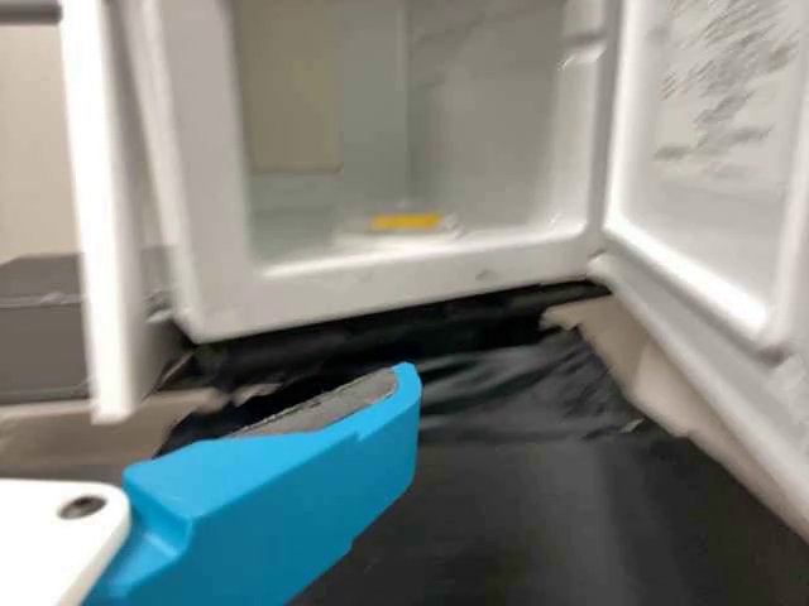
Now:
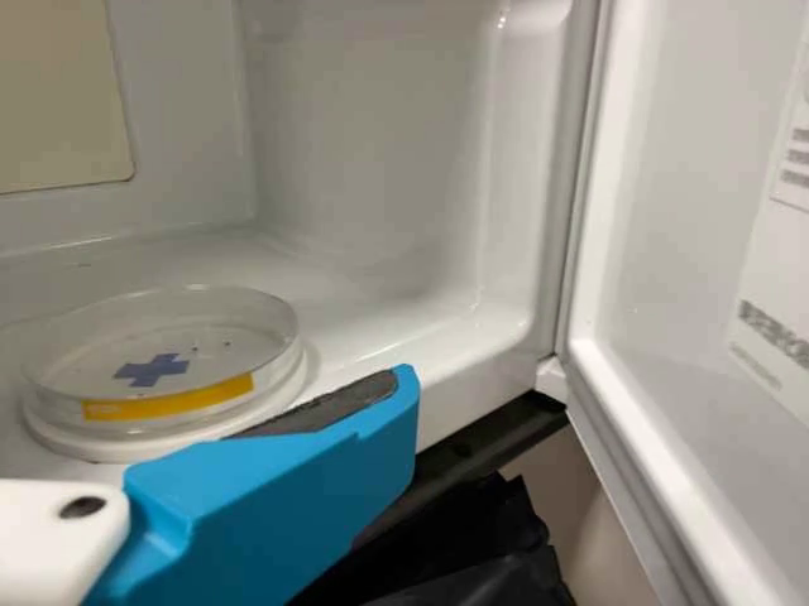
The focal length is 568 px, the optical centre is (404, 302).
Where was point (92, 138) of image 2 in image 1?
[321, 145]
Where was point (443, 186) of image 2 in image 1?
[533, 154]
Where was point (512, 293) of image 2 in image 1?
[574, 210]
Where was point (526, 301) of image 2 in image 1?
[582, 212]
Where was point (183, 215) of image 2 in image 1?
[365, 197]
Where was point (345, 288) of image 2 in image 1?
[472, 224]
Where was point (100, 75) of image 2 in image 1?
[329, 108]
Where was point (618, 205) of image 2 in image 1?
[627, 143]
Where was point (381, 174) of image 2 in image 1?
[495, 155]
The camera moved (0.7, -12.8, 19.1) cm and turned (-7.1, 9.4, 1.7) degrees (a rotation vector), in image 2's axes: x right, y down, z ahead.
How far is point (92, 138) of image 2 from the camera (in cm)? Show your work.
In image 1: (321, 145)
Lens distortion: small
With the camera's turn undone = (321, 145) rotated by (7.1, -9.4, -1.7) degrees = (210, 62)
Shift in x = 210 - 92 = 118 px
Pixels from centre = 210 - 404 = -194 px
Depth = (focal length * move right - pixels from centre * move ahead) / shift = (568 * 0.7 - (-194) * 19.1) / 118 = (397.6 - (-3705.4)) / 118 = 4103 / 118 = 34.8 cm
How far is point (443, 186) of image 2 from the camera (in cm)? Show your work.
In image 1: (533, 154)
Lens distortion: small
With the camera's turn undone = (533, 154) rotated by (7.1, -9.4, -1.7) degrees = (435, 78)
Shift in y = 78 - 186 = -108 px
Pixels from centre = 78 - 302 = -224 px
Depth = (focal length * move down - pixels from centre * move ahead) / shift = (568 * (-12.8) - (-224) * 19.1) / (-108) = (-7270.4 - (-4278.4)) / (-108) = -2992 / (-108) = 27.7 cm
